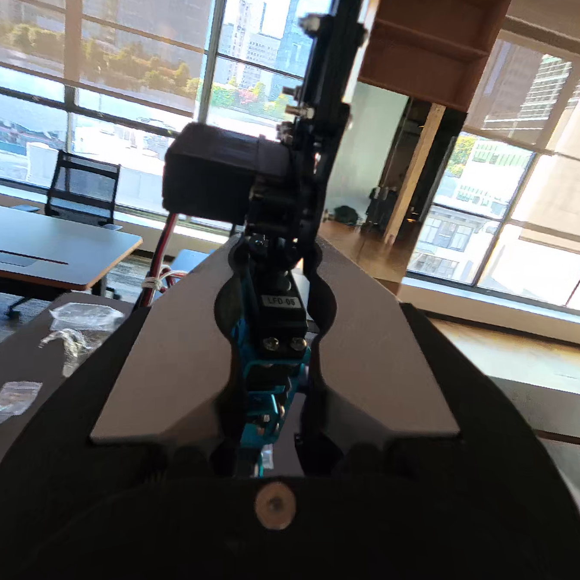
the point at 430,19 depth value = 2.7m
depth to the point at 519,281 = 4.2m
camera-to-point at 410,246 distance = 3.2m
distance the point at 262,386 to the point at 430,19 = 3.5m
